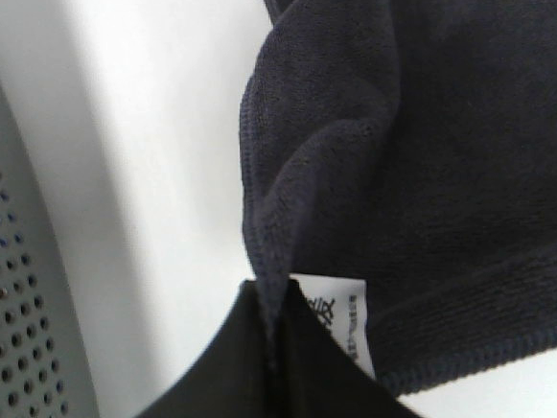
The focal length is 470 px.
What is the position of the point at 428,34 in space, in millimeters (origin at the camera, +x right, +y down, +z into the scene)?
(67, -78, 212)

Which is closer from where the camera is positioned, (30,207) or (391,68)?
(391,68)

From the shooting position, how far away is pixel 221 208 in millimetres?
243

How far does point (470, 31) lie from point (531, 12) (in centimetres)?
2.5

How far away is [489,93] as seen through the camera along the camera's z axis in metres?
0.21

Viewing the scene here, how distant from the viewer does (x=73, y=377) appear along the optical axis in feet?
0.77

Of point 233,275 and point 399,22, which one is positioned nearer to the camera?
point 399,22

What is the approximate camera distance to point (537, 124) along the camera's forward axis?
0.20 meters

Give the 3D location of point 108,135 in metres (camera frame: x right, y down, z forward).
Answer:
(-0.089, -0.038, 0.244)

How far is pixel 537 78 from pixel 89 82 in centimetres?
21.1

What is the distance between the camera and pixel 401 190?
0.20 m

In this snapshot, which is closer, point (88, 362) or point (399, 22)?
point (399, 22)

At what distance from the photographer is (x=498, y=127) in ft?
0.67

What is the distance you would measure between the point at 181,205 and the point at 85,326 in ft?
0.28

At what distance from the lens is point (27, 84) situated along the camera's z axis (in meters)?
0.24

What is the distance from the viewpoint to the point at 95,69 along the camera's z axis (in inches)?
9.50

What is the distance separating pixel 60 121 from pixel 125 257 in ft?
0.26

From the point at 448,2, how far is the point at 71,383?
0.25 m

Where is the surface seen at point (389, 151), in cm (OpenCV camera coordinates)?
(4.9, -2.5, 20.7)

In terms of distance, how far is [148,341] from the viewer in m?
0.26

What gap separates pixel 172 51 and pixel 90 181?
80 millimetres
